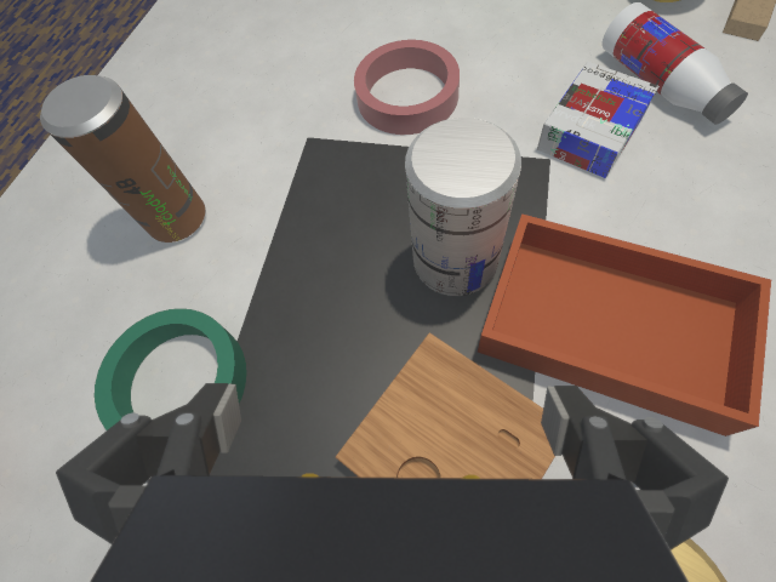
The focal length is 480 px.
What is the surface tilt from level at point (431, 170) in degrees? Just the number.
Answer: 0
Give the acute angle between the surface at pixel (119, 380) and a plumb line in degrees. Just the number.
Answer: 0
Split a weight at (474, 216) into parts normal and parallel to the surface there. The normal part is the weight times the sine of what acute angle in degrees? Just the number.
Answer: 0
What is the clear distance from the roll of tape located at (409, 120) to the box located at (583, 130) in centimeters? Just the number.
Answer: 8.7
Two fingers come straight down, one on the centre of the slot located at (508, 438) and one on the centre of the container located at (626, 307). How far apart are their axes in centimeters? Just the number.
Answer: 11.4
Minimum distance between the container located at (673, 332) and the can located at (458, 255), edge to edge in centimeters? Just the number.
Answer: 0.6
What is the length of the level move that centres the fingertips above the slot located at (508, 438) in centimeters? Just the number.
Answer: 6.2
